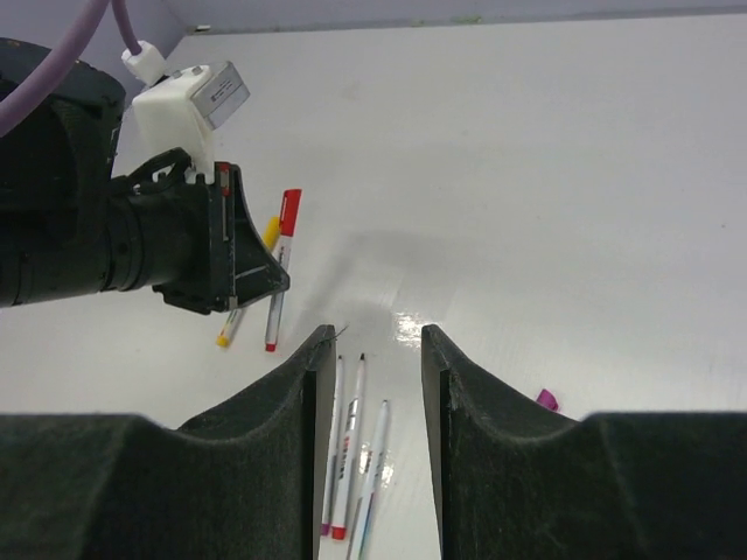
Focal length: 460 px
Query: Scanning the image like a line of Arabic text, which would you come to first, the purple cap at (x=545, y=393) or the red cap at (x=292, y=197)?
Result: the purple cap
Query: If motion from the red cap at (x=292, y=197)'s position to the purple cap at (x=545, y=393)'s position continued one more equal step, would it end up to the left or right of the purple cap at (x=545, y=393)?
Result: right
Query: If objects in the photo were listed from top to bottom, which of the red cap at (x=292, y=197) or the purple cap at (x=545, y=393) would come later?
Result: the purple cap
